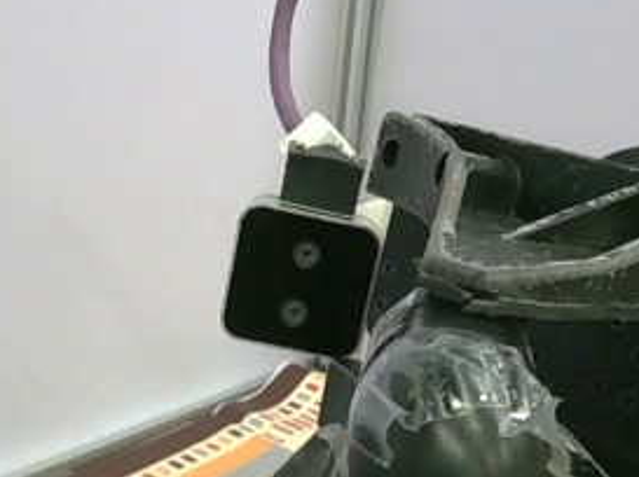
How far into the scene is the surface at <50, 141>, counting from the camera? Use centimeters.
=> 72.4
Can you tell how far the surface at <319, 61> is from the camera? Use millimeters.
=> 932
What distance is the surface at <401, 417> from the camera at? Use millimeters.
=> 103
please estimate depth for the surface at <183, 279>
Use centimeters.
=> 86.5
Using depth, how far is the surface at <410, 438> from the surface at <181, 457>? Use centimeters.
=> 70.1
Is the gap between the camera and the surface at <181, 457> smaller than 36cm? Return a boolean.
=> false
